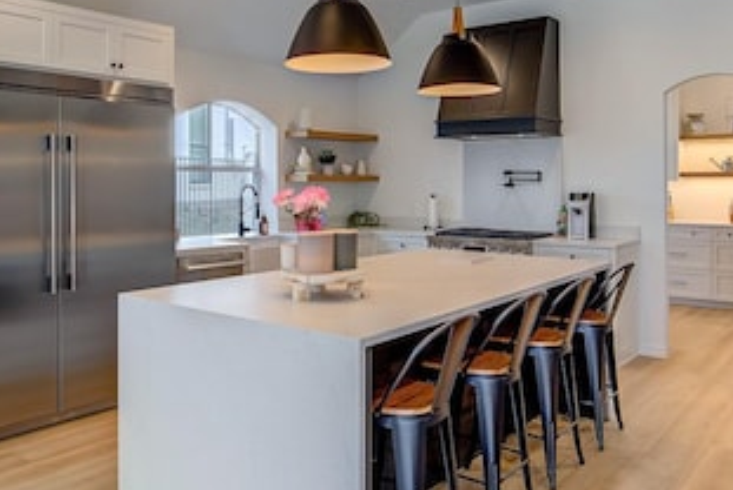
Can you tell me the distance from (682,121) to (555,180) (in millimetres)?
3072

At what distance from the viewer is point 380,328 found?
7.96 feet

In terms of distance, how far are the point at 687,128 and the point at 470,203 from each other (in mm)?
3266

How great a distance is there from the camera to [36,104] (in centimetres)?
384

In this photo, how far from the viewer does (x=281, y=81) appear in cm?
650

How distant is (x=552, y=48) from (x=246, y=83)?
263cm

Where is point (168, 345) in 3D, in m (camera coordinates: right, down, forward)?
(-0.79, 0.39, 2.85)

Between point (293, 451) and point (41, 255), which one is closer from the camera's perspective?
point (293, 451)

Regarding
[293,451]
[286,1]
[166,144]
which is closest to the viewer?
[293,451]

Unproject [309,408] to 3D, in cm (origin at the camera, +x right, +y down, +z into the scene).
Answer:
(-19, 53, 242)

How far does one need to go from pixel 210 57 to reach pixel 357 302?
12.0ft

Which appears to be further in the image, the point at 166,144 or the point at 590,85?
the point at 590,85

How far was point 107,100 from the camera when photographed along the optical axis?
13.7 ft

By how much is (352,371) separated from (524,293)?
1.17m

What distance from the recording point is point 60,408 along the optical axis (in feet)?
13.6

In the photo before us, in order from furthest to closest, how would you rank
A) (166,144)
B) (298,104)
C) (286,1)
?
1. (298,104)
2. (286,1)
3. (166,144)

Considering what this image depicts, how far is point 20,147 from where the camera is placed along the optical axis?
3786 millimetres

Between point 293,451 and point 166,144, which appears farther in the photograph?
point 166,144

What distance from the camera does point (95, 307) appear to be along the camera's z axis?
4.26 m

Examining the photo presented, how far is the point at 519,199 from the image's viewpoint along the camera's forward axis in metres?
6.49

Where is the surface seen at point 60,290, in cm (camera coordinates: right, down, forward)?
(-176, 25, 406)

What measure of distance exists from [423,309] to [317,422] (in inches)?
23.9

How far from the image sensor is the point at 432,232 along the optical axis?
658cm
